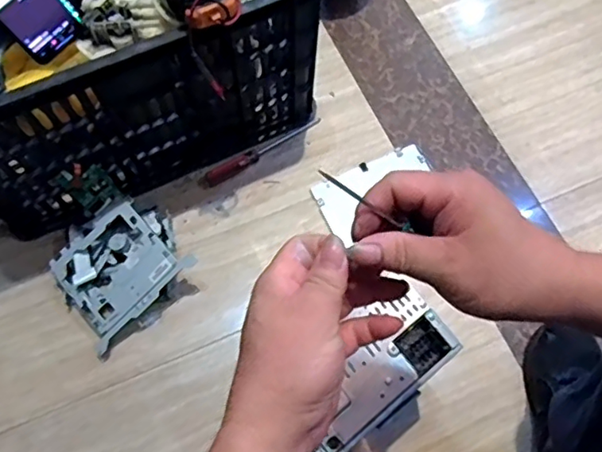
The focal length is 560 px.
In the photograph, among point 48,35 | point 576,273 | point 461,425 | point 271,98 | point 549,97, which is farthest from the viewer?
point 549,97

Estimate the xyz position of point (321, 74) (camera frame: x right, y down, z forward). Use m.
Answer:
(0.034, -0.248, 0.921)

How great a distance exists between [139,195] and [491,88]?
58.0cm

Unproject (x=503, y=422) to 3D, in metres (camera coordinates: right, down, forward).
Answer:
(0.257, 0.249, 0.715)

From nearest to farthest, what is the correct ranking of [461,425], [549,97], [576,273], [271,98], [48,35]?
1. [576,273]
2. [48,35]
3. [461,425]
4. [271,98]
5. [549,97]

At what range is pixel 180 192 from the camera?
2.743 feet

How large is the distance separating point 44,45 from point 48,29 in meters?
0.02

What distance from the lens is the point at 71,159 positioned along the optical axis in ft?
2.32

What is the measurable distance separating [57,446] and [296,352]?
570 mm

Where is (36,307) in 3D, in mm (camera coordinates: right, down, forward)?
(-372, 114, 781)

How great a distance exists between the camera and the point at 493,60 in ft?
3.05

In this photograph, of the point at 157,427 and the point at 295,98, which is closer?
the point at 157,427

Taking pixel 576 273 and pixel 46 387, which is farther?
pixel 46 387

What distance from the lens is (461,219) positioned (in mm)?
309

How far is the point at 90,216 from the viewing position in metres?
0.75

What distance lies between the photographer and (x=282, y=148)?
2.829 ft

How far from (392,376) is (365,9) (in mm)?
671

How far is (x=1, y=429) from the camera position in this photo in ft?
2.37

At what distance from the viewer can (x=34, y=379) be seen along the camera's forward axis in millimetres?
745

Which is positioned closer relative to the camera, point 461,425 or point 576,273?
point 576,273

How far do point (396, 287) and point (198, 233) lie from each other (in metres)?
0.50

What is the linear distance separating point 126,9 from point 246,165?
10.75 inches

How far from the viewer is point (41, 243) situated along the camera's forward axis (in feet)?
2.68
